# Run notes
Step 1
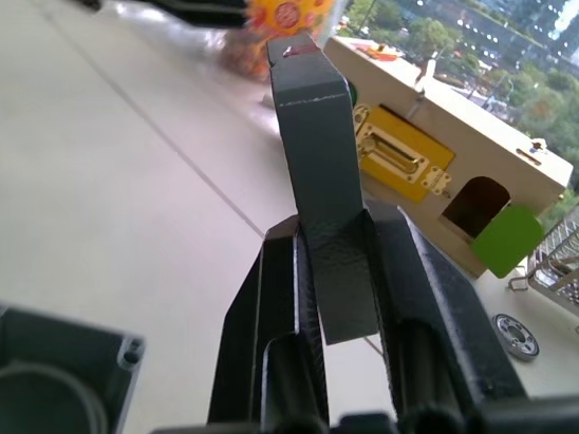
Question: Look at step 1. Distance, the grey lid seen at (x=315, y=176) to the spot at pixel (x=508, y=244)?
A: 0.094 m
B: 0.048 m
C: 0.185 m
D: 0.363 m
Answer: D: 0.363 m

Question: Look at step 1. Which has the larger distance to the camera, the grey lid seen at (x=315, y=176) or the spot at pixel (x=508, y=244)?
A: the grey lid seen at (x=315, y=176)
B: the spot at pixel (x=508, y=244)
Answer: B: the spot at pixel (x=508, y=244)

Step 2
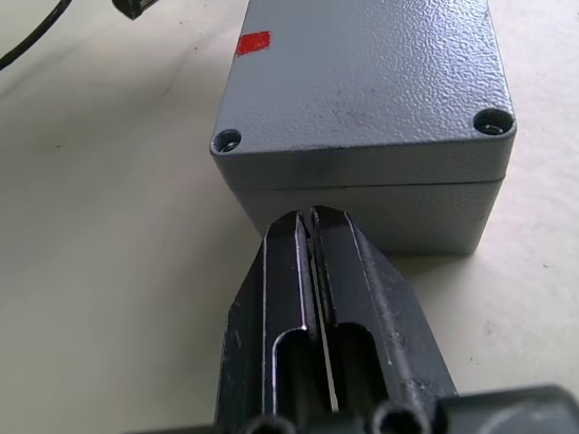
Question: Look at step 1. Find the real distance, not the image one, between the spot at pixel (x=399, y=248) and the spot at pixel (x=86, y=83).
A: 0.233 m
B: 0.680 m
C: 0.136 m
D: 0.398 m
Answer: D: 0.398 m

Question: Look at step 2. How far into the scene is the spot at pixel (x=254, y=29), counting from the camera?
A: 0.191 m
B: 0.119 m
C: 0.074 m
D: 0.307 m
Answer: B: 0.119 m

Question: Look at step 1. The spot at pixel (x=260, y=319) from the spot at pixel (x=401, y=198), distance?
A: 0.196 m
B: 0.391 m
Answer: B: 0.391 m

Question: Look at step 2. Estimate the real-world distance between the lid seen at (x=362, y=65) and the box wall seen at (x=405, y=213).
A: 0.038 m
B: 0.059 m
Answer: A: 0.038 m

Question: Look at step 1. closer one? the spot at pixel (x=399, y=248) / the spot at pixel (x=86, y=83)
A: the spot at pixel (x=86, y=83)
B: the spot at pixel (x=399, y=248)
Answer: B: the spot at pixel (x=399, y=248)

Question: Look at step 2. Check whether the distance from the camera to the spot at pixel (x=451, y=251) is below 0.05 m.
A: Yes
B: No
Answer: B: No

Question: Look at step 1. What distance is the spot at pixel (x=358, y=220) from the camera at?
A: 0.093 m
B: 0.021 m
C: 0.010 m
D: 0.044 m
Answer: A: 0.093 m

